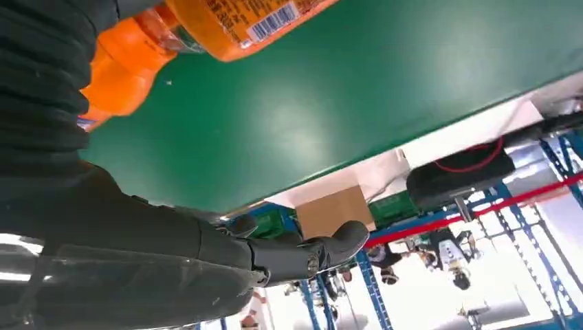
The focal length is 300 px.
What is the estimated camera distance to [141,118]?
1.064 feet

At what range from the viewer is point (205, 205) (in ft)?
2.131

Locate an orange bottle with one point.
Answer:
(234, 20)

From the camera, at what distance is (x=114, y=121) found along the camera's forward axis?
12.48 inches

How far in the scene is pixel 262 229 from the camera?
246.3cm

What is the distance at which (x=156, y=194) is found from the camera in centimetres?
51.9

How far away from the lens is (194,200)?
600 millimetres

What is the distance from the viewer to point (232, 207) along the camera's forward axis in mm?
718
